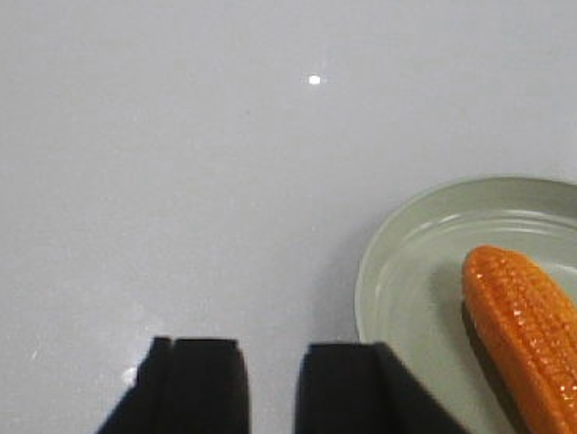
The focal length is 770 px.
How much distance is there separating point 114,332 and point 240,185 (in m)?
0.116

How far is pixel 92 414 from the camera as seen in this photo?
33.1 cm

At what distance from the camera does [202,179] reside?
0.433 m

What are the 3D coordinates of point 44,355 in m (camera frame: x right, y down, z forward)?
(-0.110, 0.063, 0.348)

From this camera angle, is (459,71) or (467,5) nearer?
(459,71)

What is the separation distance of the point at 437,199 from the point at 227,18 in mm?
229

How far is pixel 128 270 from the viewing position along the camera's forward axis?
1.262ft

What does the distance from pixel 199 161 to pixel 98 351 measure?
5.30 inches

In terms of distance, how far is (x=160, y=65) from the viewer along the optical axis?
502 mm

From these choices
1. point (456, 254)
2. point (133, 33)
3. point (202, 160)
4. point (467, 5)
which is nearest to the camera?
point (456, 254)

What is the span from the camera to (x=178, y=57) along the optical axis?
0.509m

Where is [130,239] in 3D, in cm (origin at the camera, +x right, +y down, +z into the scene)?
(-8.2, 1.1, 39.9)

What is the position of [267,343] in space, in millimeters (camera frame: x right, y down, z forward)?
(-10, 59, 362)

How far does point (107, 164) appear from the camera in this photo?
435 mm

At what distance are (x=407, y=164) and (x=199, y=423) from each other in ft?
1.239

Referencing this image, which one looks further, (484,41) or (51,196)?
(484,41)

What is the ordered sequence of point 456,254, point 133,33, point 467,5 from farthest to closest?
point 467,5
point 133,33
point 456,254

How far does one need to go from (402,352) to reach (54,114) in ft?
0.824

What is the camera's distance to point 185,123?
464 millimetres

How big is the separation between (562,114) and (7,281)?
352 millimetres

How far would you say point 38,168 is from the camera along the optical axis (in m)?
0.428

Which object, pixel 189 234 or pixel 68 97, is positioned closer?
pixel 189 234

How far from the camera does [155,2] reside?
21.73 inches
